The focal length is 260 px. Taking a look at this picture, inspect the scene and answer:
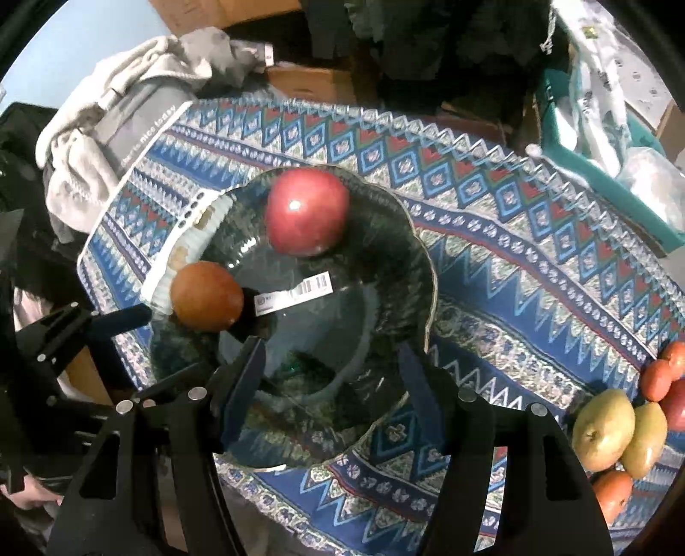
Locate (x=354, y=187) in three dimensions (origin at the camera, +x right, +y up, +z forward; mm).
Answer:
(18, 69, 197)

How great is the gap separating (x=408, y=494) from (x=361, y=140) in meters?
0.324

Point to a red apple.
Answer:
(306, 211)

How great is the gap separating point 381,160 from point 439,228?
95 mm

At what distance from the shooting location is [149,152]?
0.353m

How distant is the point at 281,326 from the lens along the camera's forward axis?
22.1 cm

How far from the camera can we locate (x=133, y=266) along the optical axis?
11.84 inches

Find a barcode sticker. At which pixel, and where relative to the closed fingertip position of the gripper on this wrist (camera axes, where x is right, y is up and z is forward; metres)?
[296, 293], offset (-0.032, 0.022, 0.098)

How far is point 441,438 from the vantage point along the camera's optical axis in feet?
0.202

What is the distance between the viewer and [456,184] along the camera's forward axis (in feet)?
0.701

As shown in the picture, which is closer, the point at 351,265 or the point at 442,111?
the point at 351,265

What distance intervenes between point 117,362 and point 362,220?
331mm

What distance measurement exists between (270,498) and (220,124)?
0.467 metres

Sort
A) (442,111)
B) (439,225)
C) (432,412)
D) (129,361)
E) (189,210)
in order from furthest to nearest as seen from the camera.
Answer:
(442,111) → (189,210) → (129,361) → (439,225) → (432,412)

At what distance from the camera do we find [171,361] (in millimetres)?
205

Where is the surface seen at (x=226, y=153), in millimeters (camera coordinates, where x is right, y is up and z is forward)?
(-144, 170, 316)

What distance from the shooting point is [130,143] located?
356 mm

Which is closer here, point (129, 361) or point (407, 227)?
point (407, 227)

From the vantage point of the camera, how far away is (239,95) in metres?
0.623
